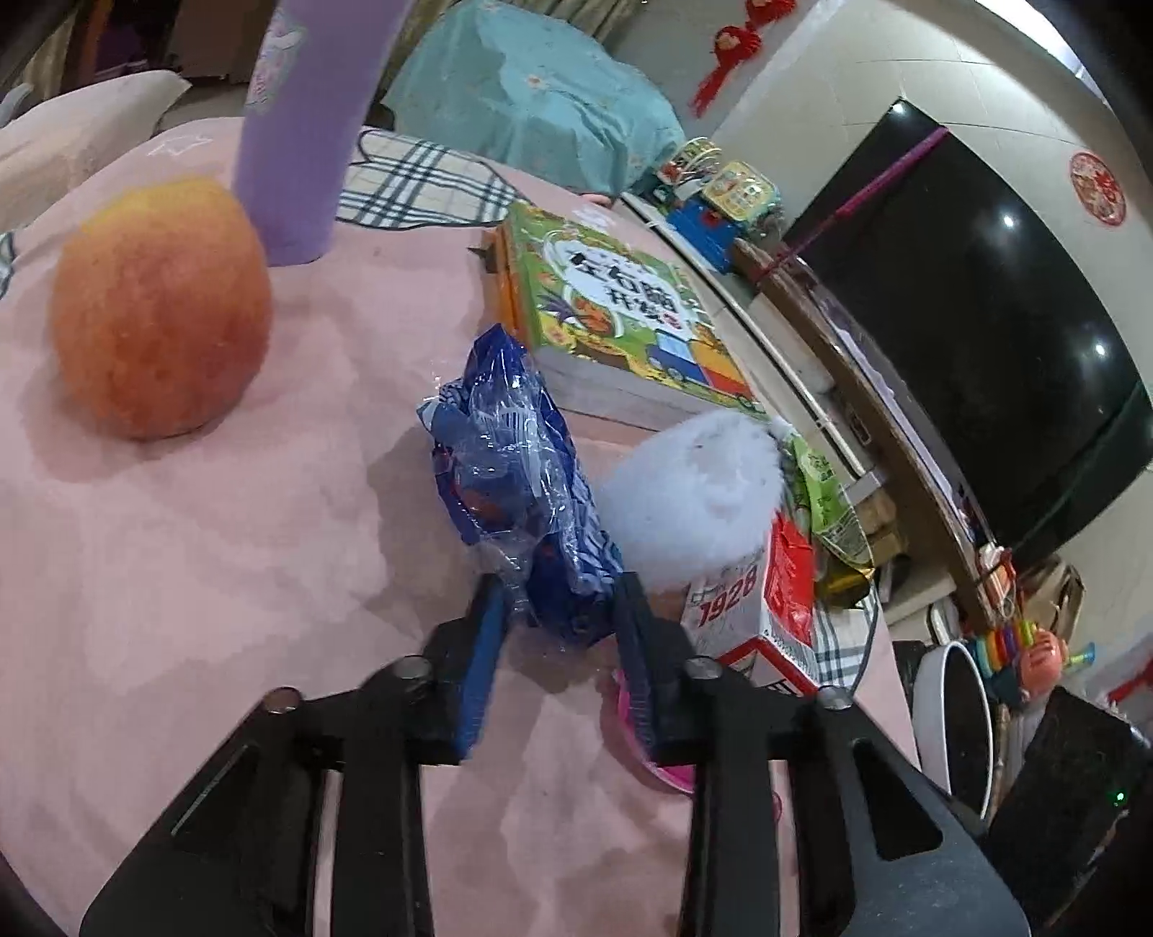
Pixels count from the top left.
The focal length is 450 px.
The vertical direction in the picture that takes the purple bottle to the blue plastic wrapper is down.
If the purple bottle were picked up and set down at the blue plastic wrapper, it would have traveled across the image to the right.
